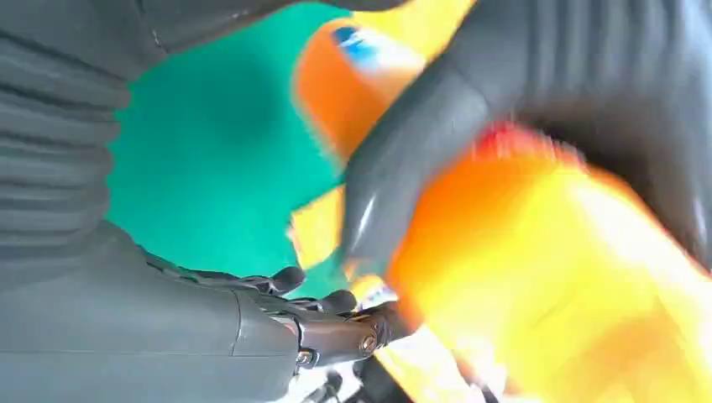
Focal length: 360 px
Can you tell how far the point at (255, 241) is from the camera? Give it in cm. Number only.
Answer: 47.1
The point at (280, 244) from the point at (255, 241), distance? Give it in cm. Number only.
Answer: 4.5
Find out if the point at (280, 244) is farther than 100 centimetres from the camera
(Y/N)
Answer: N.
